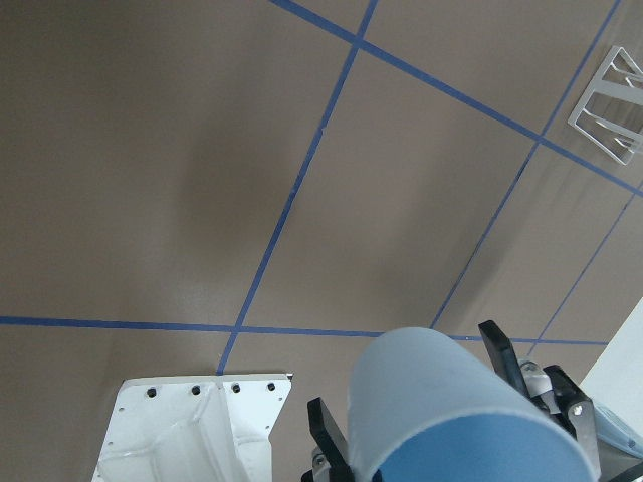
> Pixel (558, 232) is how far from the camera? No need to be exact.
915 millimetres
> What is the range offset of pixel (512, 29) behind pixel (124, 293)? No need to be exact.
85 millimetres
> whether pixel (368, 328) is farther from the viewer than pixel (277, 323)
yes
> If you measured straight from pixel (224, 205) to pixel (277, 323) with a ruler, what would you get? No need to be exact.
212 millimetres
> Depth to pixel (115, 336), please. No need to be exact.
552 millimetres
